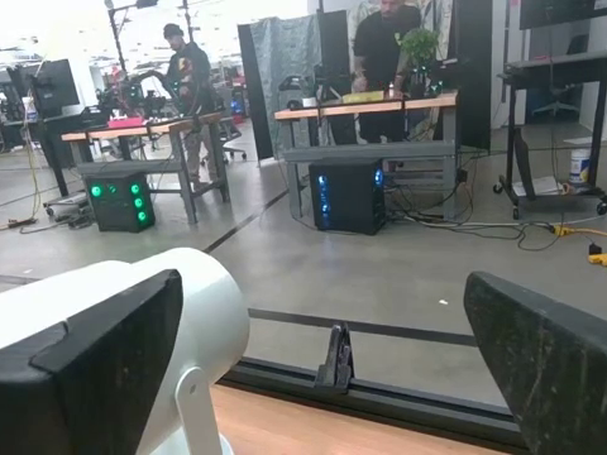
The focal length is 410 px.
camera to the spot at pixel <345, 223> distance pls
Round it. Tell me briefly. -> Somewhere near 2.8 m.
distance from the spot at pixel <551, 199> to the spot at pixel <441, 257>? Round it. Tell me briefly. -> Estimated: 1.0 m.
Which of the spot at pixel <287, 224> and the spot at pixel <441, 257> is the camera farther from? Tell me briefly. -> The spot at pixel <287, 224> is the more distant one.
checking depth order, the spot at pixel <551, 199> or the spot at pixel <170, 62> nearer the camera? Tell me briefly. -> It's the spot at pixel <551, 199>.
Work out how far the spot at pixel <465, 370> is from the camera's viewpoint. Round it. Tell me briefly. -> Around 1.5 m.
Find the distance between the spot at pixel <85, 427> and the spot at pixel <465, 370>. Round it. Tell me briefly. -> It's about 1.6 m.
